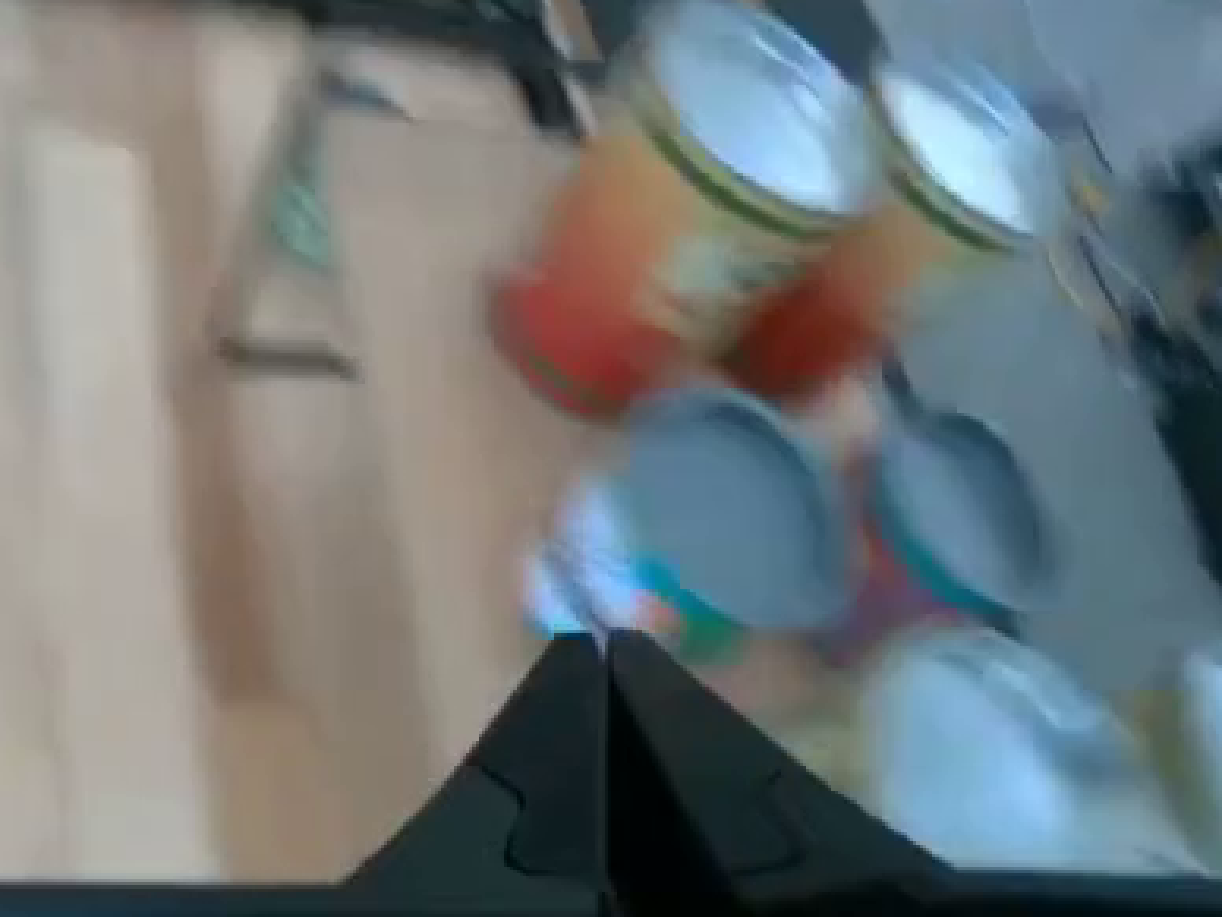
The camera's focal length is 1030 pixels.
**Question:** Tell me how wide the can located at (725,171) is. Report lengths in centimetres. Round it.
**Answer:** 6

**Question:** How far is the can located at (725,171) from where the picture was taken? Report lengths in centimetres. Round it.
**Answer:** 23

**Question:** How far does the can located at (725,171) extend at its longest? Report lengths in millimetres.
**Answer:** 111

